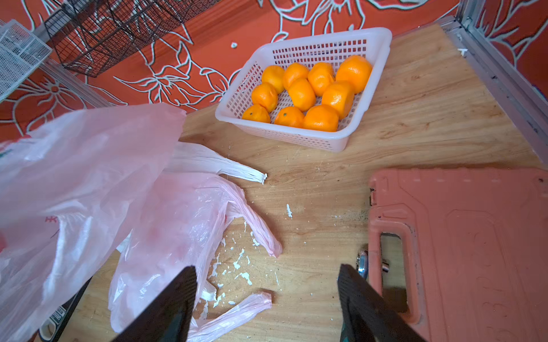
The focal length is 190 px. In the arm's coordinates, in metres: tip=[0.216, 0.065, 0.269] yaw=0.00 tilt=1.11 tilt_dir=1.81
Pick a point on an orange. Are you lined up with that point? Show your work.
Orange: at (354, 69)
Spot straight below the gripper: (341, 296)
Offset right in the picture ≈ 0.109 m
Offset up in the picture ≈ 0.376 m
Picture right, in the arm's axes = (cos(yaw), sin(yaw)) = (cos(0.00), sin(0.00)) = (1.000, 0.000)
Picture up, in the arm's axes = (-sin(yaw), cos(yaw)) = (0.000, 1.000)
Move = offset right * picture right + offset up * picture up = 0.109 * (1.000, 0.000) + 0.376 * (0.000, 1.000) = (0.109, 0.376) m
Goal = tip + move = (0.216, 0.065) + (0.109, 0.376) = (0.325, 0.441) m
Length of the move = sqrt(0.109^2 + 0.376^2) = 0.391 m
Lined up (within 0.02 m)? 0.391 >= 0.02, so no
